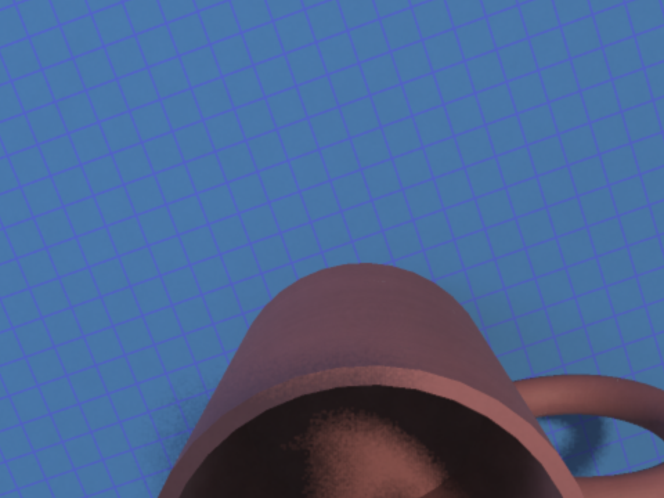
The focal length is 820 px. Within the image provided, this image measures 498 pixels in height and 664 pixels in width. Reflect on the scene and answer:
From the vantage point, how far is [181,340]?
0.229m

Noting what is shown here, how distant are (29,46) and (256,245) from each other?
7.9 cm

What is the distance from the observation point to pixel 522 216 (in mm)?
222

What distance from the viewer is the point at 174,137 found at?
0.727 feet

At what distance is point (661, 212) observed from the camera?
8.68 inches

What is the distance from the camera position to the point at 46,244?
22.6 centimetres

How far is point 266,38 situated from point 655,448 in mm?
158

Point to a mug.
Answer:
(399,450)

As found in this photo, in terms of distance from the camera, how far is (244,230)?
0.224m

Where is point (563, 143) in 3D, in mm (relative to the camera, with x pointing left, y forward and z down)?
(-62, 219, -28)

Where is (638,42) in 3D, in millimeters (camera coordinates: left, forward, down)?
(-81, 215, -55)

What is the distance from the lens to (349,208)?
0.223 metres

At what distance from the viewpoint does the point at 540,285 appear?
0.736 feet
